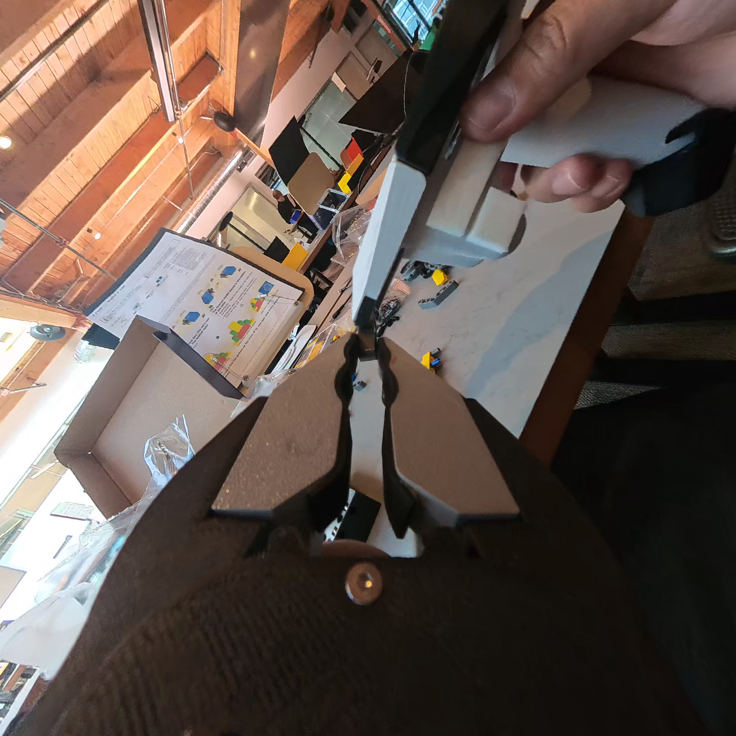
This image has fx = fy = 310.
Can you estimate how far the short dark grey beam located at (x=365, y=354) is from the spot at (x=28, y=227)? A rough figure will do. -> Roughly 5.96 m.
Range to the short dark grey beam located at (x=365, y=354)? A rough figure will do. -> Roughly 0.14 m.
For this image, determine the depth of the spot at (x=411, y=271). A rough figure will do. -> Roughly 0.41 m.
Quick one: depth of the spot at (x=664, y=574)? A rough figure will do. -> Roughly 0.16 m.
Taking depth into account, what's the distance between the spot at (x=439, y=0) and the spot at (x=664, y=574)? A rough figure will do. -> Roughly 6.99 m.
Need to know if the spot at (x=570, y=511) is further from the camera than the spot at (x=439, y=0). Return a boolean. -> False
